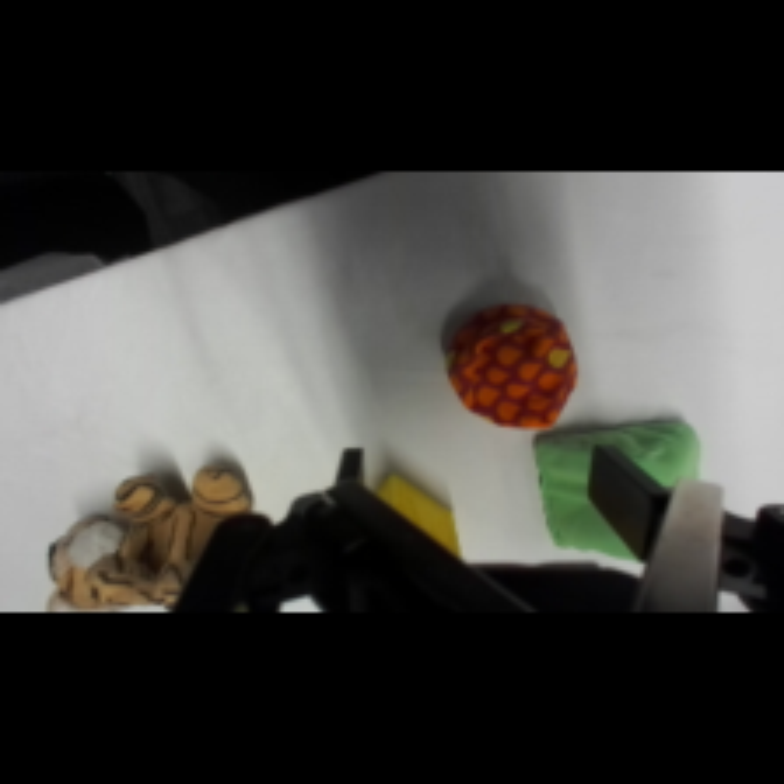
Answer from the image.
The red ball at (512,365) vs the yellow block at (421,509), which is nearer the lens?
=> the red ball
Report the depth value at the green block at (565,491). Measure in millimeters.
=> 277mm
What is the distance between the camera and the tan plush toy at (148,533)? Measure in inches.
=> 10.9in
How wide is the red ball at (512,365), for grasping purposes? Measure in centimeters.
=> 6.9cm
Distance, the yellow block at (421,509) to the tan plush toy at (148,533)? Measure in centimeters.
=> 18.0cm
